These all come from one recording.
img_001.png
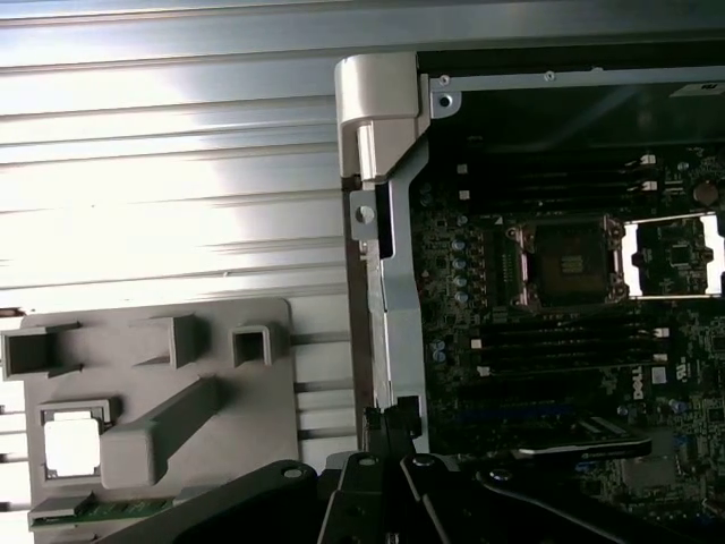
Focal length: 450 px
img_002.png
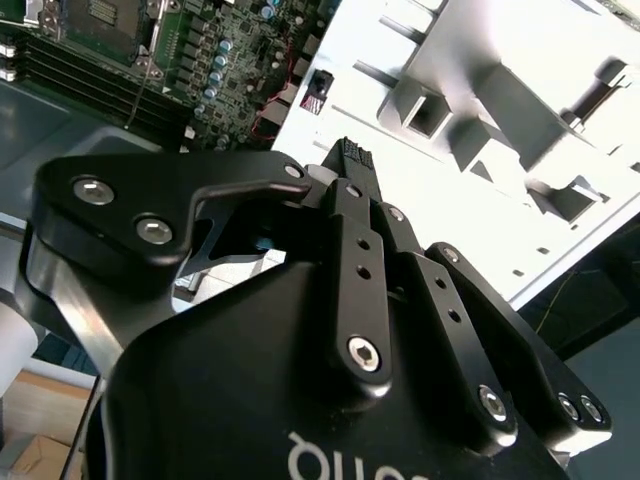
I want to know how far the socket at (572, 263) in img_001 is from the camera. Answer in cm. 35.9 cm
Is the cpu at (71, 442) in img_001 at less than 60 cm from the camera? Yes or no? yes
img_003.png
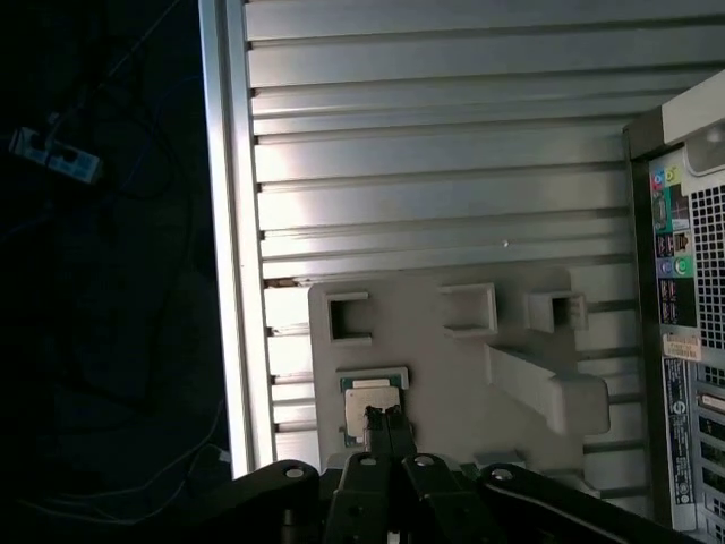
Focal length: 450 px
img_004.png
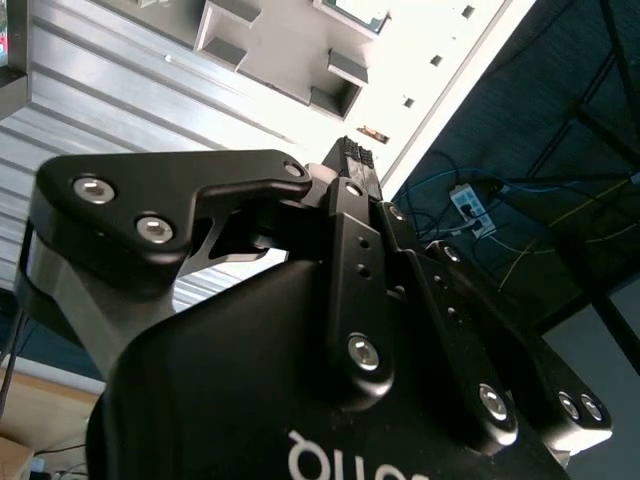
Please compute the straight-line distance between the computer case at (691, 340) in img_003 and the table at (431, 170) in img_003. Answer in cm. 23.5 cm
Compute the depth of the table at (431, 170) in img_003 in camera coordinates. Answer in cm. 37.4 cm
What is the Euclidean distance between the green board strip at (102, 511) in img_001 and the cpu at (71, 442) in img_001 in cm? 6.0 cm
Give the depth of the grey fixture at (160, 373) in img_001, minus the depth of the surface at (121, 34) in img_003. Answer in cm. -82.7 cm
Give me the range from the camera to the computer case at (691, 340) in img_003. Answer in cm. 32.9 cm
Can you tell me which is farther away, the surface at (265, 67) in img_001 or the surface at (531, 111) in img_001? the surface at (265, 67) in img_001
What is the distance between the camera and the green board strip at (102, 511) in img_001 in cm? 34.8 cm
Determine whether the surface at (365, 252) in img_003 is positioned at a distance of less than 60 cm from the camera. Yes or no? yes
